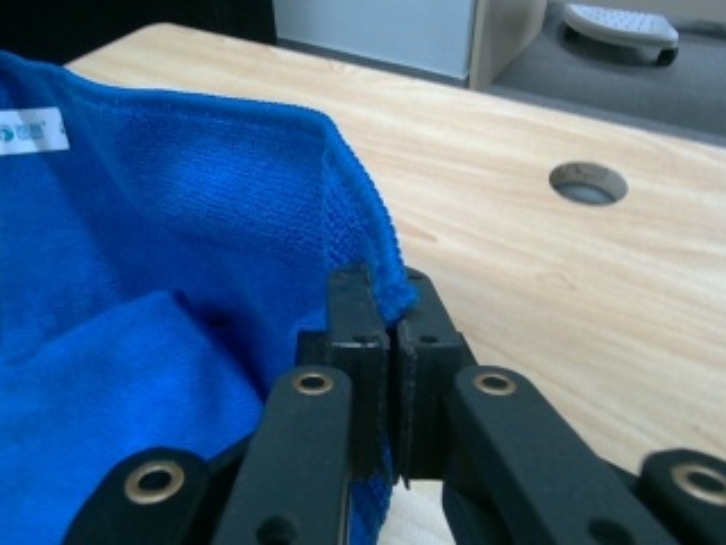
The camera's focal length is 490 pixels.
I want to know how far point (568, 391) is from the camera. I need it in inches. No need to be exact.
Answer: 9 in
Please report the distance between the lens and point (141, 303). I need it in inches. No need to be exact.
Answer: 10 in
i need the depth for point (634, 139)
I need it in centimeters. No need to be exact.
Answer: 38 cm
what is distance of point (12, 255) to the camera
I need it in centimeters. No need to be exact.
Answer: 23 cm
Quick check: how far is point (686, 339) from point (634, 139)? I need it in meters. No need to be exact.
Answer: 0.19 m
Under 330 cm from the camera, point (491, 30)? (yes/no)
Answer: yes
